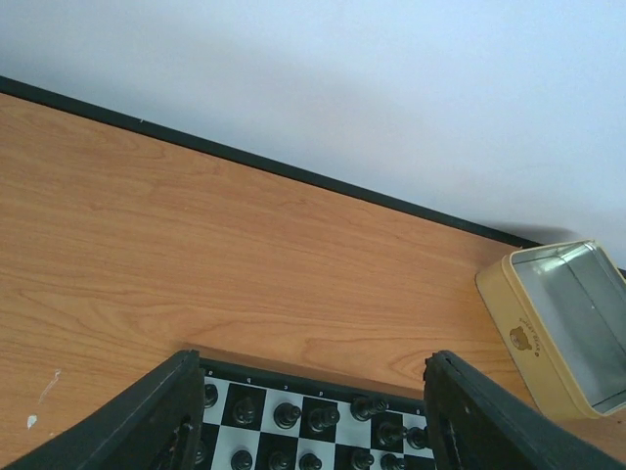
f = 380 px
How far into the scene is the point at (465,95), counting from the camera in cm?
Around 38 centimeters.
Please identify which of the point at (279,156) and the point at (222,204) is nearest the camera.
The point at (222,204).
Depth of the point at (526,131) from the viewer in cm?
Around 41 centimeters.
